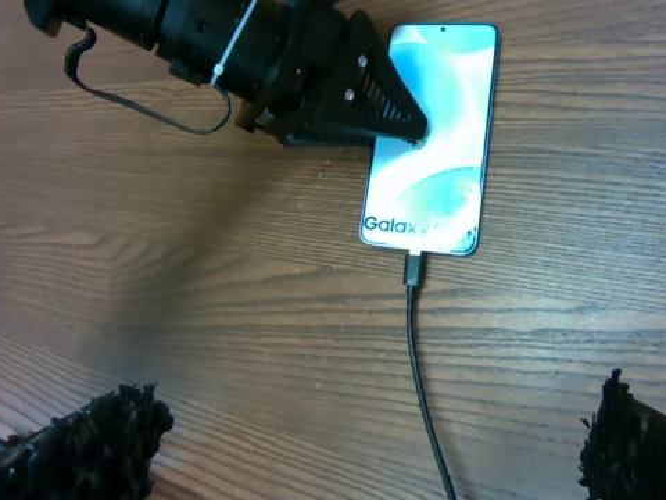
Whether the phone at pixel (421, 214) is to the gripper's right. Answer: yes
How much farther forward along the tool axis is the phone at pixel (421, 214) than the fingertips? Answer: 0.206 m
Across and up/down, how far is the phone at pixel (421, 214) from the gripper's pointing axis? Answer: 0.026 m right and 0.032 m down
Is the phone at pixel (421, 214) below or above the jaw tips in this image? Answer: above
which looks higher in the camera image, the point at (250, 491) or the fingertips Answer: the fingertips
